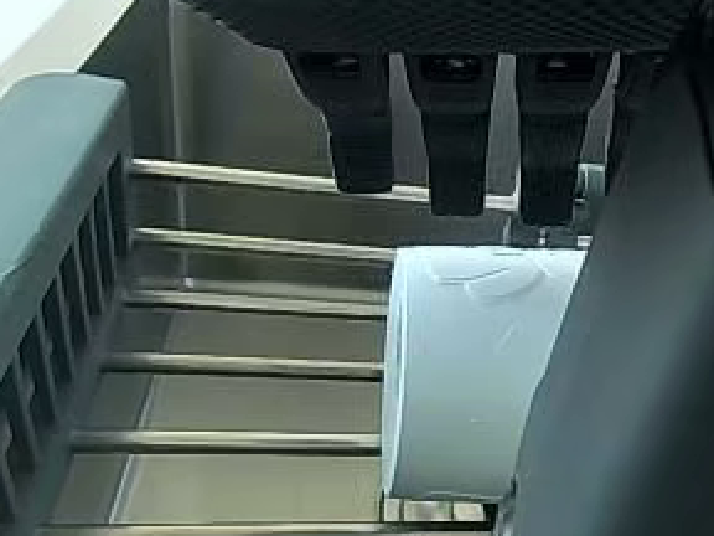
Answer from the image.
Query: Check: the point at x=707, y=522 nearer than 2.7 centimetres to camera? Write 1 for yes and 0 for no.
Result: 0
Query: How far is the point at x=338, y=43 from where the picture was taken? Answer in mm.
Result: 87
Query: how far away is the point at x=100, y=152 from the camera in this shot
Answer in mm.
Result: 220
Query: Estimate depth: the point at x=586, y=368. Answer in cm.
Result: 6.7
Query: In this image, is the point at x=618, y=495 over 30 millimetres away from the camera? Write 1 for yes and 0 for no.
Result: 1
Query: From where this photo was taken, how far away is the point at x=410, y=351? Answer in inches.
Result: 7.5
